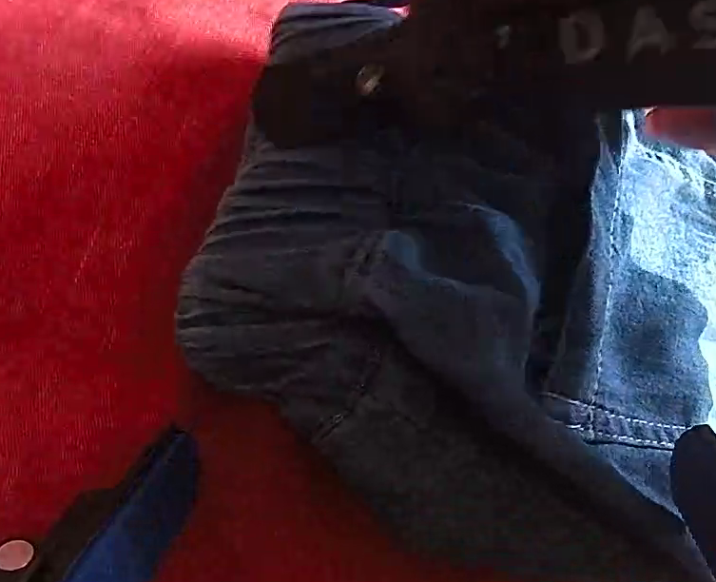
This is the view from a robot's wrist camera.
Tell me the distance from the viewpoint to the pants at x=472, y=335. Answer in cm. 10.3cm
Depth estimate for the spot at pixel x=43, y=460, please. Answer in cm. 9.8cm
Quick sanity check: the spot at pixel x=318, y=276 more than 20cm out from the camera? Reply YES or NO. NO
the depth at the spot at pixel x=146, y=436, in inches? 4.2in
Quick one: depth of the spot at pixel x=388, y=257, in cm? 10.6cm
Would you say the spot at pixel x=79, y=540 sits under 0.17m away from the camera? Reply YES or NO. YES
